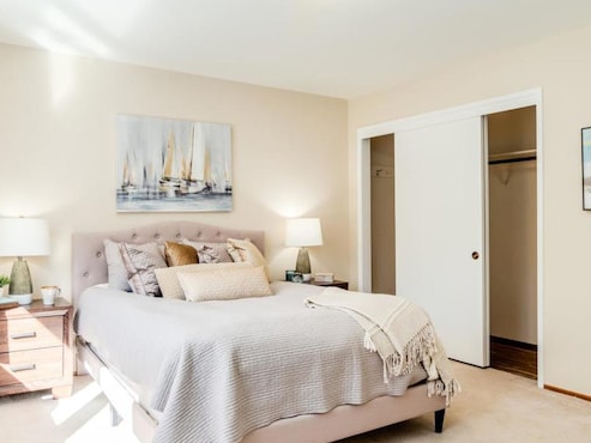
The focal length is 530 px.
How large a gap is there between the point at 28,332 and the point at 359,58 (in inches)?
118

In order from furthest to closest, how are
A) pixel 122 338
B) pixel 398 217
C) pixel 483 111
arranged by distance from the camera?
pixel 398 217 > pixel 483 111 > pixel 122 338

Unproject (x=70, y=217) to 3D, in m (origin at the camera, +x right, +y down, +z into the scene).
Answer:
(-1.66, -0.03, 3.83)

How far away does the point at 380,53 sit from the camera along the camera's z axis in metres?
3.92

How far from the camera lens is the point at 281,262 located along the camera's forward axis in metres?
4.89

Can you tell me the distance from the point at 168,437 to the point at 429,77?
143 inches

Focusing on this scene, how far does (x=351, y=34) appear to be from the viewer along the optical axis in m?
3.53

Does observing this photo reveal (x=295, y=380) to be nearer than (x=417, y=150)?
Yes

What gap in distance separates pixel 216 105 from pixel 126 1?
63.5 inches

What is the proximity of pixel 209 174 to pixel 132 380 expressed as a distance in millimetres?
2324

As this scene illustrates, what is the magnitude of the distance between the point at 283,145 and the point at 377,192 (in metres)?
1.55

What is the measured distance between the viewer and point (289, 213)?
4947mm

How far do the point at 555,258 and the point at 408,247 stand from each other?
1357 mm

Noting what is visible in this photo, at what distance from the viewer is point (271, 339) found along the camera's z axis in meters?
2.24

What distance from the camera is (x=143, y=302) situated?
3.05 metres

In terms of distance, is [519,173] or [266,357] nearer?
[266,357]

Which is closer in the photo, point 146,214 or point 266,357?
point 266,357

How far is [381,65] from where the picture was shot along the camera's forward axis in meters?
4.20

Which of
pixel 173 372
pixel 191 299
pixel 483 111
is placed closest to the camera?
pixel 173 372

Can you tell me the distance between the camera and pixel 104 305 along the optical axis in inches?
124

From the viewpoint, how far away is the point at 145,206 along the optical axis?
4.12 m

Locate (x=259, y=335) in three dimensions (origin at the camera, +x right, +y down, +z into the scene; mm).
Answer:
(-153, 485, 2225)

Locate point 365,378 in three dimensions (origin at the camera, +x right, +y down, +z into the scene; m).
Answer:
(0.32, 0.74, 2.47)
